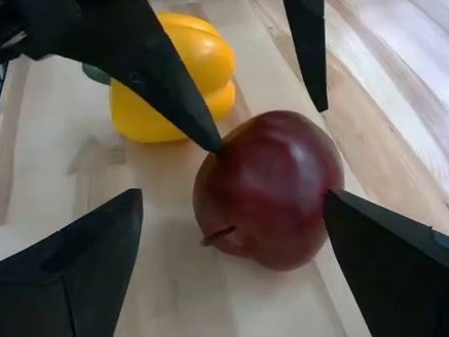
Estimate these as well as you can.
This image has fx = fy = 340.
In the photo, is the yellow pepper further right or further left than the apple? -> Left
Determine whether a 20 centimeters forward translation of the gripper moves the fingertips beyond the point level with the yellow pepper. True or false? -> True
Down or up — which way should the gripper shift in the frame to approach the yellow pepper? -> Up
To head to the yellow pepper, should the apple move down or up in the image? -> Up
